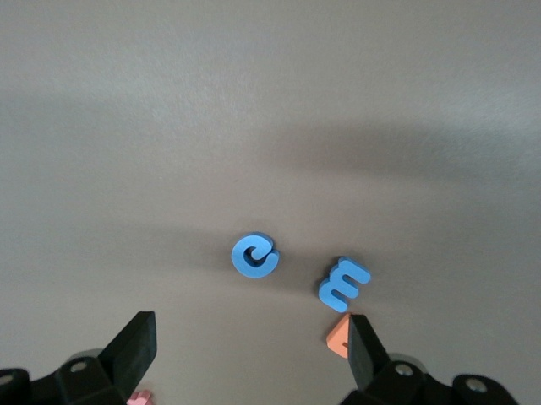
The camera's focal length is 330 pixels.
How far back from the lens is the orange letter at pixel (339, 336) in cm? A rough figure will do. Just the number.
24
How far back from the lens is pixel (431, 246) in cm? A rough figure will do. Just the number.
23
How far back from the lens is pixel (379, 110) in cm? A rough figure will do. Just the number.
21
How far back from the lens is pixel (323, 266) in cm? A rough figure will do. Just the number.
24
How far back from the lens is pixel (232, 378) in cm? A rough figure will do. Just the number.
27
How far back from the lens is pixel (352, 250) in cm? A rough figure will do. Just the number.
23
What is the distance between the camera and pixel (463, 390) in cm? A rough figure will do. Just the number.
9
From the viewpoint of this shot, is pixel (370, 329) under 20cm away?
Yes
